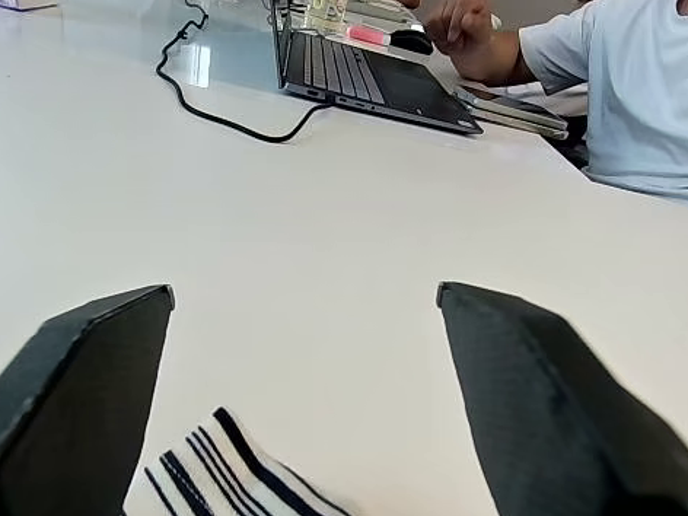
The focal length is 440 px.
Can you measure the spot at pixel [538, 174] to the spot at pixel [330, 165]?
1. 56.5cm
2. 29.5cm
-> 2
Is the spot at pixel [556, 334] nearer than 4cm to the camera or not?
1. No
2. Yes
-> 1
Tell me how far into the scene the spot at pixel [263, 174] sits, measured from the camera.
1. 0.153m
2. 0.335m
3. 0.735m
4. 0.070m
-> 2
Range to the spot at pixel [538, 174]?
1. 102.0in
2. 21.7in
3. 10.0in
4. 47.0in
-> 2
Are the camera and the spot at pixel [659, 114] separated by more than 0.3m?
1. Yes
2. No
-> 1
